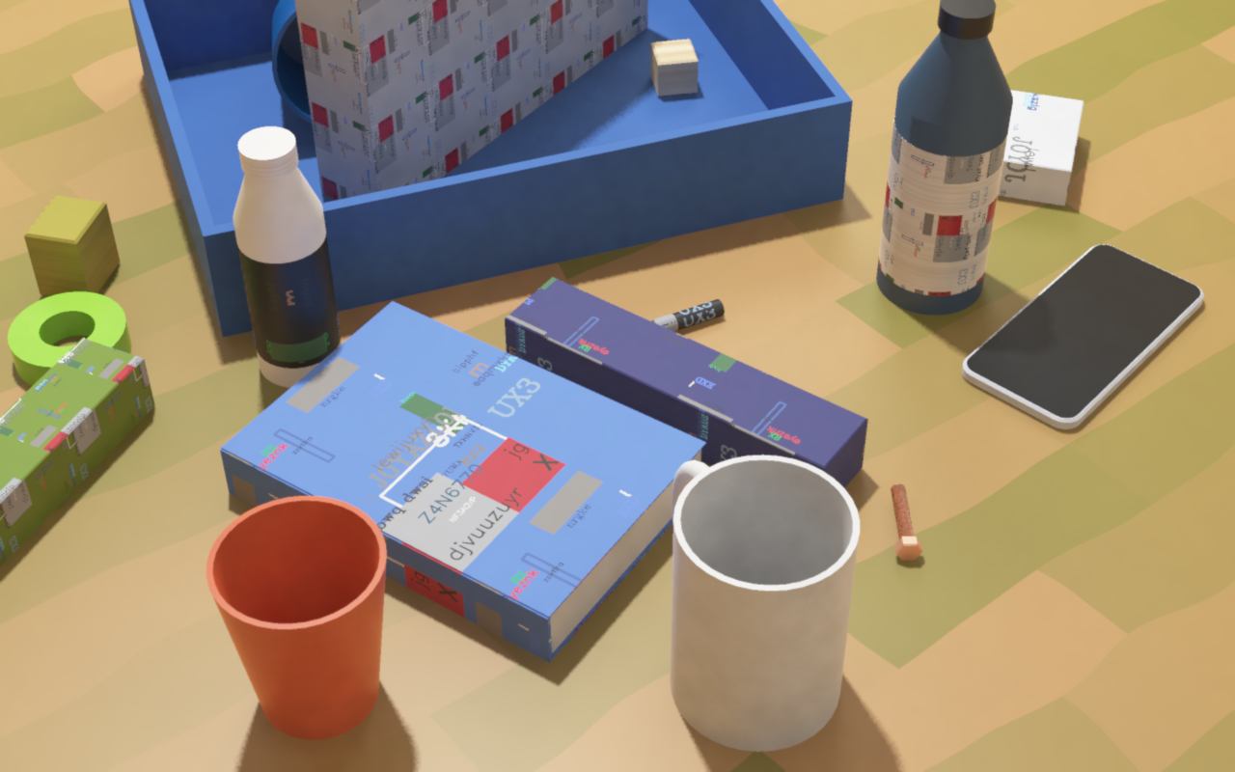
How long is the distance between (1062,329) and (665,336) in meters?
0.238

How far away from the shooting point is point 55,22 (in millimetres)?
1359

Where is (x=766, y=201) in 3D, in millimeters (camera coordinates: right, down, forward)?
(94, -116, 1176)

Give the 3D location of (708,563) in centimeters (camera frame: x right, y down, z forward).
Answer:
(4.4, 8.5, 89.7)

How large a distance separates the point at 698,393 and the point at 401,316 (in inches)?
7.10

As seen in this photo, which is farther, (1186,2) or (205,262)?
(1186,2)

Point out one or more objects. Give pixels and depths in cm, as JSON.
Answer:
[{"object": "book", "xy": [472, 473], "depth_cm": 96.8}, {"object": "box", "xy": [682, 382], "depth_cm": 101.3}]

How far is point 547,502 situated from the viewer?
0.953 metres

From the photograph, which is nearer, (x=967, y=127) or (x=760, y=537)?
(x=760, y=537)

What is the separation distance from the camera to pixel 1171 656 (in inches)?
36.21

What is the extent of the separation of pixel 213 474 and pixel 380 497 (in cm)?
11.6

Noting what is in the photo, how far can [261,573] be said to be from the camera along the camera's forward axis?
0.882 m

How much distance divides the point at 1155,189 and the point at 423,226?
18.66 inches

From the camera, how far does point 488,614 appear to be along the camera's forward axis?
3.034 feet

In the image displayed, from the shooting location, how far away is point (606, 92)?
50.53 inches

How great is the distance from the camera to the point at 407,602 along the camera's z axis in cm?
94.8

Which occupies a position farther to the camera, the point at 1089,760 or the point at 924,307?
the point at 924,307

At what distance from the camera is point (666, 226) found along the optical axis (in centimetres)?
116.1
